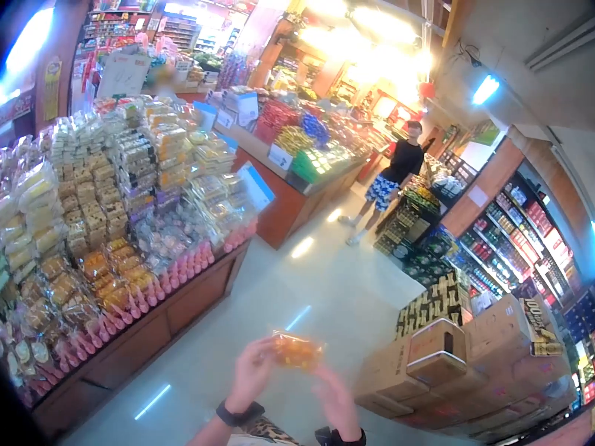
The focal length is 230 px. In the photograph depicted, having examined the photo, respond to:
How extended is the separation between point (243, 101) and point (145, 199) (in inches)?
59.15

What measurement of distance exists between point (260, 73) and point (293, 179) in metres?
2.847

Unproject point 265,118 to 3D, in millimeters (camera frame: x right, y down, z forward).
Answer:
(-283, -874, 1774)

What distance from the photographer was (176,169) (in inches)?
32.77

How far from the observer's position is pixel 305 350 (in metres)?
0.428

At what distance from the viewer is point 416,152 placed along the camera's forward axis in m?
2.280

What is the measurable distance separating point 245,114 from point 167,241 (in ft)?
5.063

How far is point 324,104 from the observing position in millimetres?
2985

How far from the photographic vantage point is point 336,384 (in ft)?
1.140

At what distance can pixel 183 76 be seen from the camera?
2.319 meters

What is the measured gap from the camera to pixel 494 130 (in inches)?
93.81

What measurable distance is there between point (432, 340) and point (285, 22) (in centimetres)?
467.2

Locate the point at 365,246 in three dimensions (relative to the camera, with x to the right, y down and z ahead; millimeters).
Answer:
(895, 315, 2920)

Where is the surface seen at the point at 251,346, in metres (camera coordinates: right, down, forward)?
(-0.094, 0.243, 0.396)

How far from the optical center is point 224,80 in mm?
3590

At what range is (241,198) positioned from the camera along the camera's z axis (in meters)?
1.128
